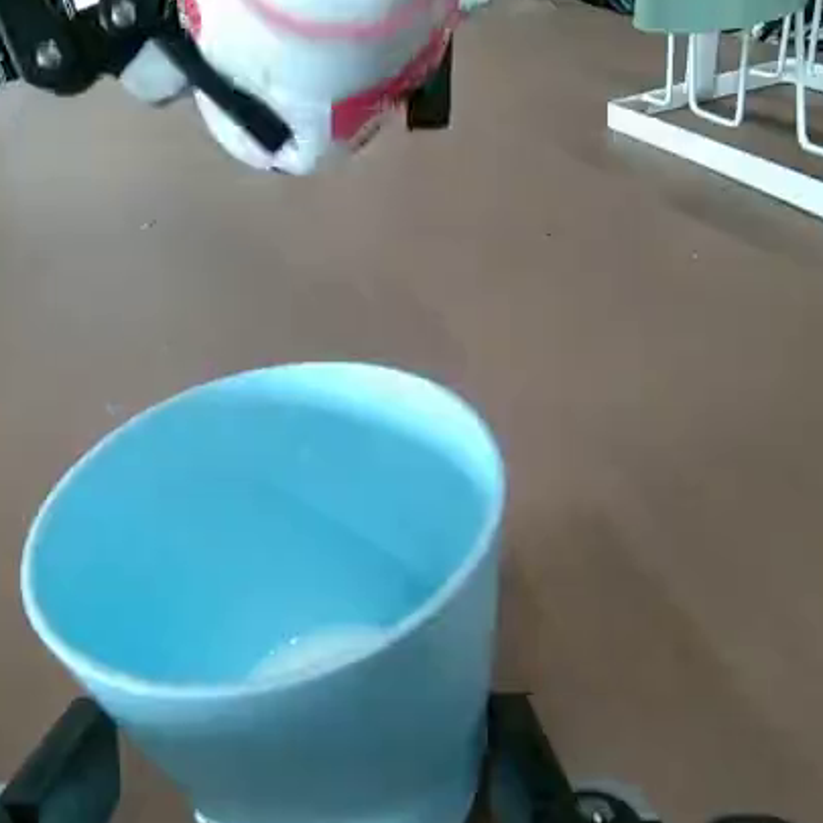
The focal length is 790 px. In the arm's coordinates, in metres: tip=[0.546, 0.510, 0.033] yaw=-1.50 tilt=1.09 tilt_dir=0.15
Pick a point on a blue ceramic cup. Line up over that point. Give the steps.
Blue ceramic cup: pixel (259, 572)
Where the gripper would land: (331, 790)
Offset right in the image ~ -0.008 m
Offset up in the image ~ 0.027 m
Image right, in the arm's axes = (cos(yaw), sin(yaw)) = (cos(-1.50), sin(-1.50)) = (0.071, -0.997)
Image up, in the arm's axes = (-sin(yaw), cos(yaw)) = (0.997, 0.071)
Move = offset right * image right + offset up * image up = -0.008 * (0.071, -0.997) + 0.027 * (0.997, 0.071) = (0.026, 0.010) m
Goal = tip + move = (0.546, 0.510) + (0.026, 0.010) = (0.572, 0.520) m
Distance to move = sqrt(0.026**2 + 0.010**2) = 0.028 m
Lined up before the move (within 0.02 m)? 0.028 >= 0.02, so no
